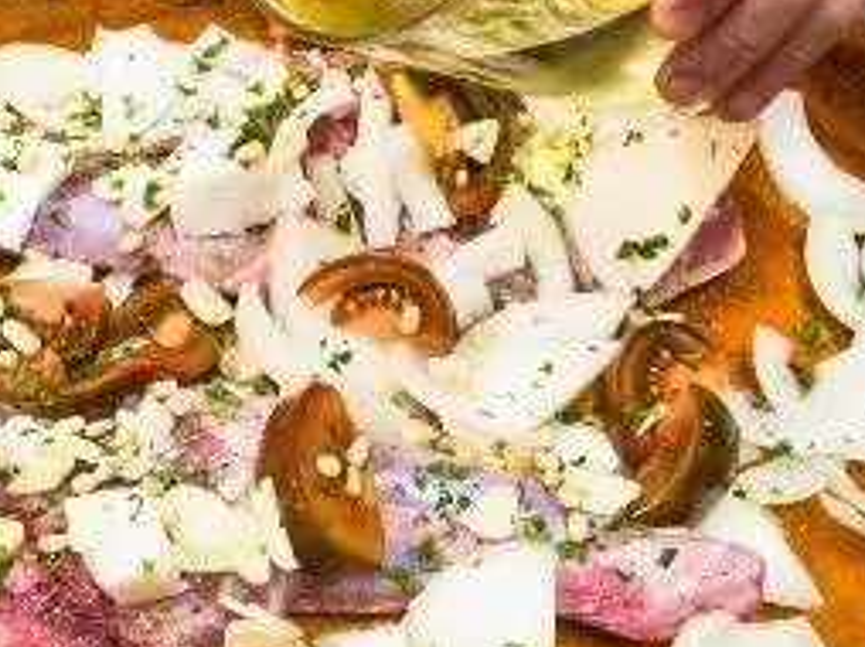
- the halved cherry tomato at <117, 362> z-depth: 54.0cm
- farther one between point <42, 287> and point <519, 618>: point <42, 287>
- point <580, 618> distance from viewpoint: 49.1cm
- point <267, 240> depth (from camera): 56.0cm
